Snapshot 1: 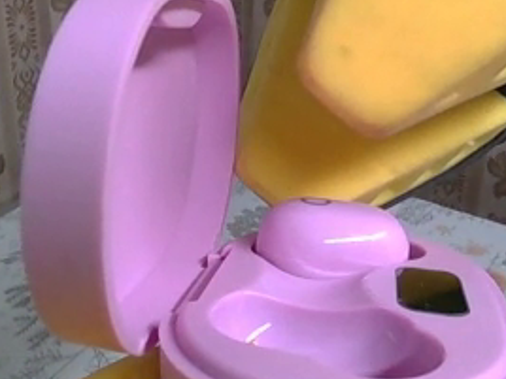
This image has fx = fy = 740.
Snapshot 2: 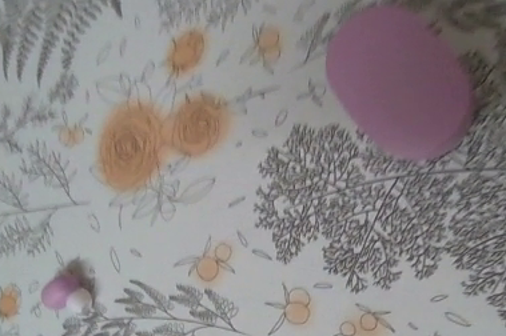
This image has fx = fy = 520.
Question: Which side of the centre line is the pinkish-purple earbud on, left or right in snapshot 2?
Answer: left

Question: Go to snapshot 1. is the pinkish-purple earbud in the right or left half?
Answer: right

